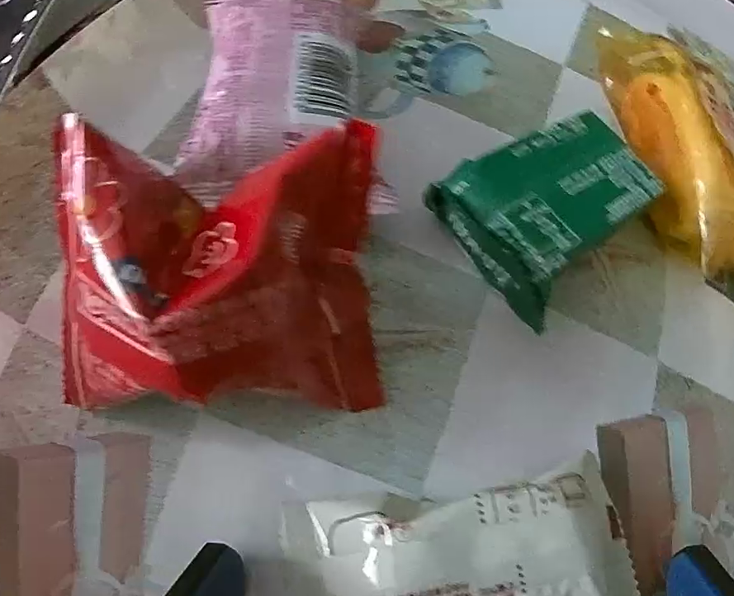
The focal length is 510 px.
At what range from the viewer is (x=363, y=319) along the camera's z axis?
11.7 centimetres

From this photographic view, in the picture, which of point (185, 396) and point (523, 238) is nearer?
point (185, 396)

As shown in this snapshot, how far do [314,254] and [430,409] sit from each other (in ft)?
0.177

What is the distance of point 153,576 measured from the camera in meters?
0.104

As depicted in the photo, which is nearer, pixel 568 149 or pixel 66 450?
pixel 66 450

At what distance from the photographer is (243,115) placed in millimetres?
127

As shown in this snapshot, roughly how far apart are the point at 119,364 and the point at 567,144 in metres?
0.138

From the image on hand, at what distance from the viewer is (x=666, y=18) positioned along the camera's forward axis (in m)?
0.240

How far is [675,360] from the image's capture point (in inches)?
5.74

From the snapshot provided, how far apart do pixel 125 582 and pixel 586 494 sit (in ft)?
0.391

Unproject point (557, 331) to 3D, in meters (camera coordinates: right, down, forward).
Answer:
(0.057, 0.009, 0.144)

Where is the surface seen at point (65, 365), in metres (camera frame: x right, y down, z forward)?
(-0.079, 0.013, 0.115)

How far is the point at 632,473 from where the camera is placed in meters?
0.127

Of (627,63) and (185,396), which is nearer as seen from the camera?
(185,396)

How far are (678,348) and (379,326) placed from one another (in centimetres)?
10.2

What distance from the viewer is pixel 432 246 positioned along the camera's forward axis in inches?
5.99

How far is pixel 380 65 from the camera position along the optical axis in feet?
0.619
